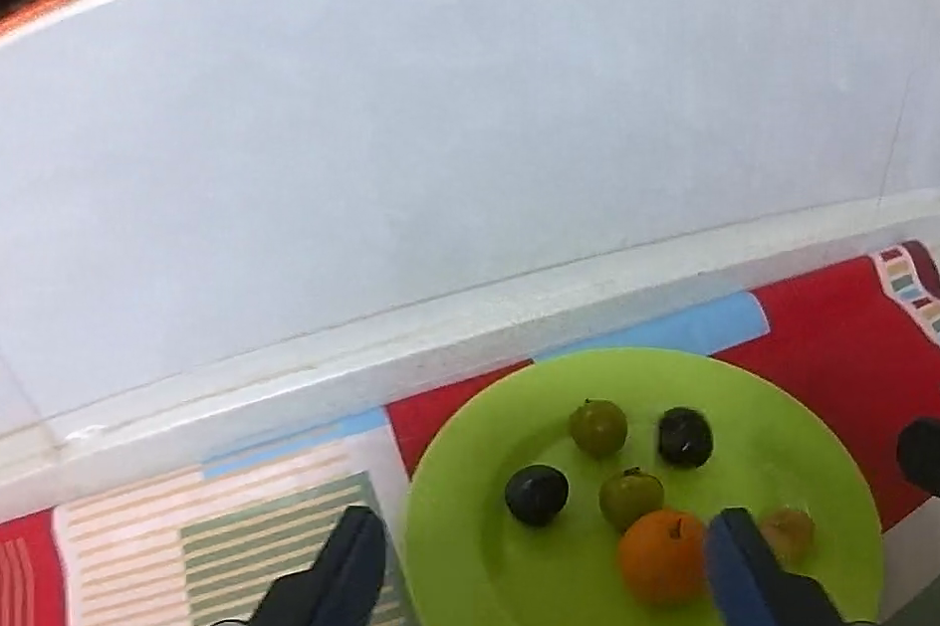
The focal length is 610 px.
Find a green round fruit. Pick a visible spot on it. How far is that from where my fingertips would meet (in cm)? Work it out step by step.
Where the fingertips would meet: pixel (544, 519), depth ≈ 13.1 cm
Green round fruit: pixel (627, 496), depth ≈ 25.9 cm
Forward = object depth - fingertip depth = 25.9 - 13.1 = 12.8 cm
Right of the fingertips ≈ 3.6 cm
Down from the fingertips ≈ 2.4 cm
Distance = √(forward² + right² + down²) = √(12.8² + 3.6² + 2.4²) = 13.5 cm
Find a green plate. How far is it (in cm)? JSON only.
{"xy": [533, 622], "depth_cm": 23.3}
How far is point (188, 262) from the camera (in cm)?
23.5
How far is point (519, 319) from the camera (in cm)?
32.3
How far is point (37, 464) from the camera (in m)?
0.24
